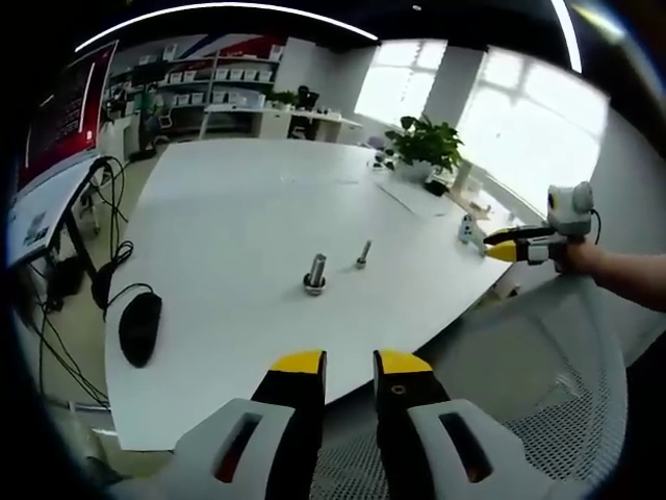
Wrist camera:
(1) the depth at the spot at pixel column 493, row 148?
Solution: 212.7 cm
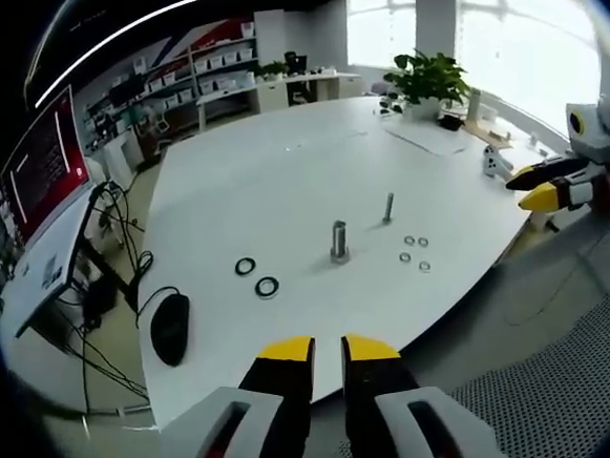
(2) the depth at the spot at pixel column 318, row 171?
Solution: 52.8 cm
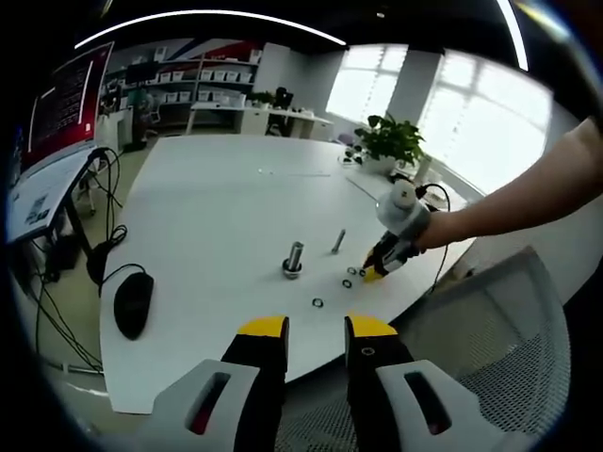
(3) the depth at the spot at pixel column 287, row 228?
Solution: 44.9 cm
